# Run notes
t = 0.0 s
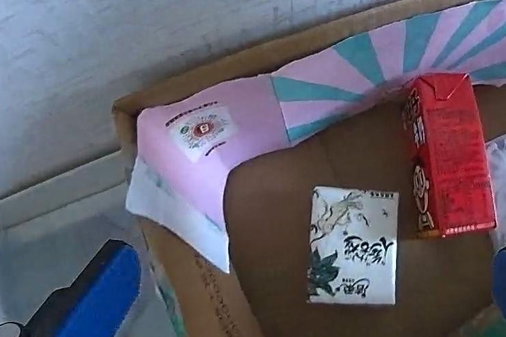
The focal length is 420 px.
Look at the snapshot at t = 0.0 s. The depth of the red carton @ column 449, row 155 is 19.9 centimetres.
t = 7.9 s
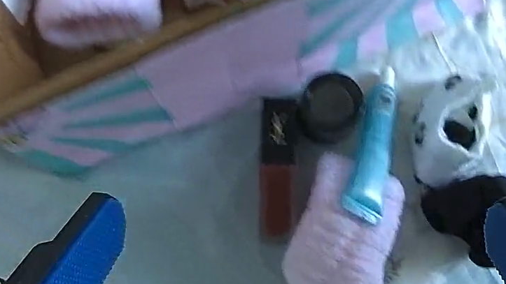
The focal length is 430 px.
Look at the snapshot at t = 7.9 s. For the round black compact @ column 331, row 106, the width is 3.5 centimetres.
